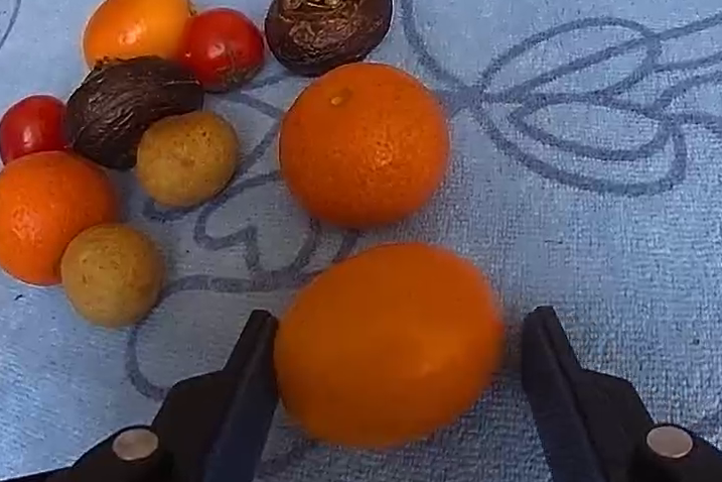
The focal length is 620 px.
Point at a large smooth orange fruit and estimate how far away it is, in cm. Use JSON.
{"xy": [388, 344], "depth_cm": 10.2}
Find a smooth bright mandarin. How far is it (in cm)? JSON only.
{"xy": [41, 198], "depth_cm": 13.8}
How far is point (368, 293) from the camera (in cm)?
10.8
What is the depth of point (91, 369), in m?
0.140
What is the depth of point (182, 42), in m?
0.190
